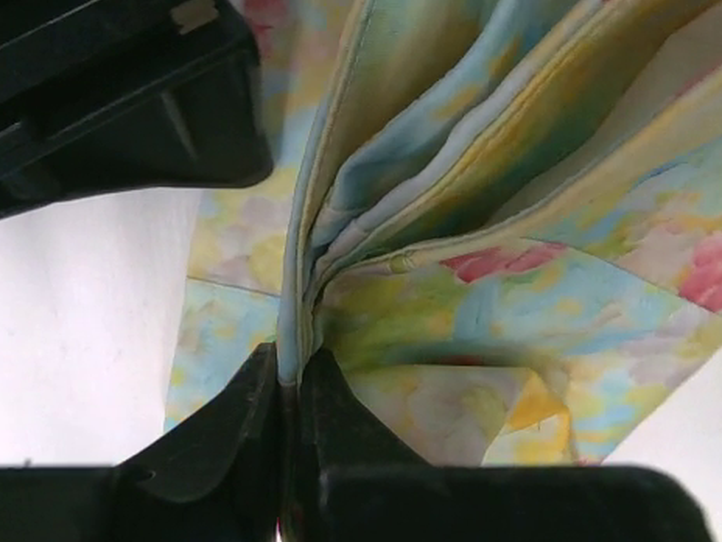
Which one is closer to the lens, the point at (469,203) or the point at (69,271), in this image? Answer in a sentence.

The point at (469,203) is nearer the lens.

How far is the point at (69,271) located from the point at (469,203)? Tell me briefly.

Somewhere around 6.8 inches.

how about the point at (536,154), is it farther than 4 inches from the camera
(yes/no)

yes

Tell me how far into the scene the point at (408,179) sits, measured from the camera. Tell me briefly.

6.5 inches, roughly.

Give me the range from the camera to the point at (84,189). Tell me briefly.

Depth: 6.1 inches.

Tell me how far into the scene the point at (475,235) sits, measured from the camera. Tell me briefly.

6.8 inches from the camera.

